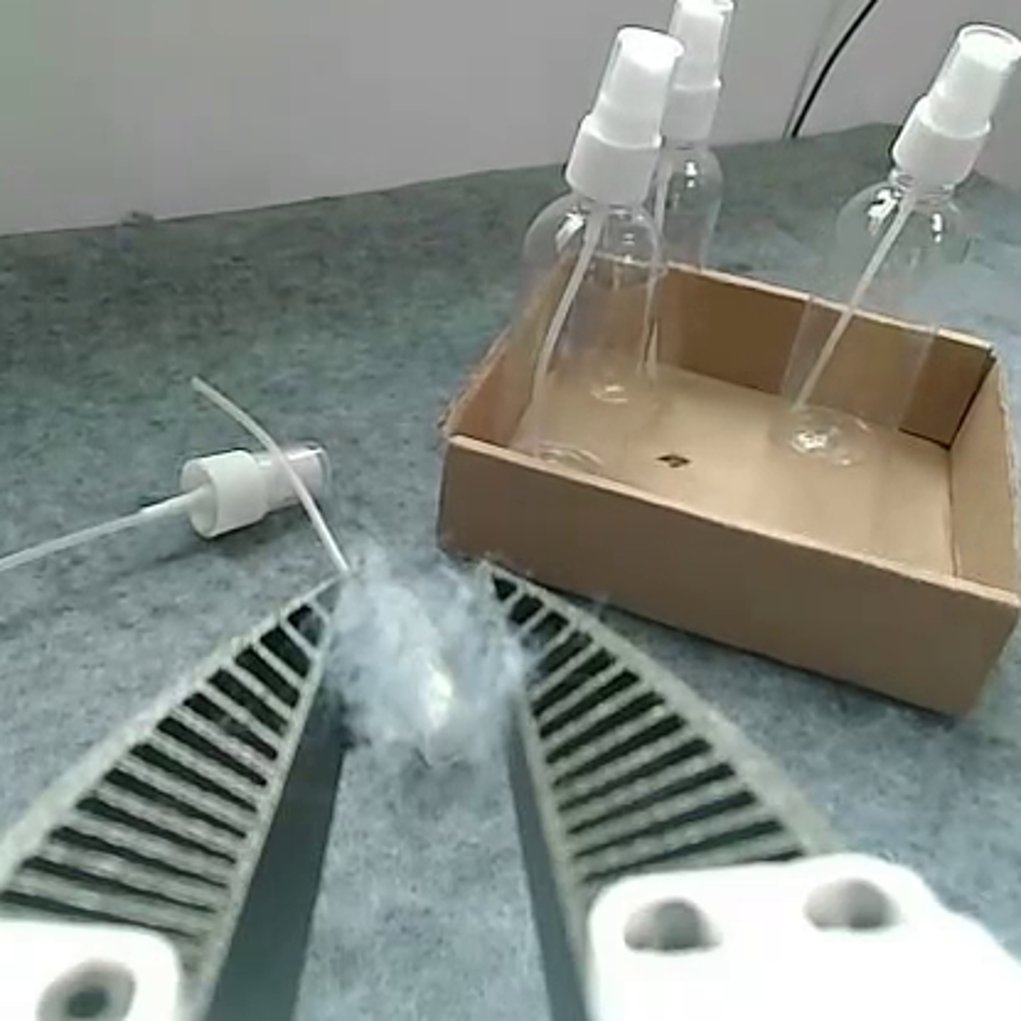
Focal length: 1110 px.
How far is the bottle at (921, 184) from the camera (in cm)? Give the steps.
Physical size: about 14.5 cm
Opposite edges: (819, 455), (982, 25)
Size in the image = sqrt((982 - 819)^2 + (455 - 25)^2) = 460 px
Distance from the camera = focal length * physical size / size in the image = 1110 * 14.5 / 460 = 35.0 cm
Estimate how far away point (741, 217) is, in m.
0.572
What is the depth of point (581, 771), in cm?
9.7
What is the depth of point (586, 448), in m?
0.381
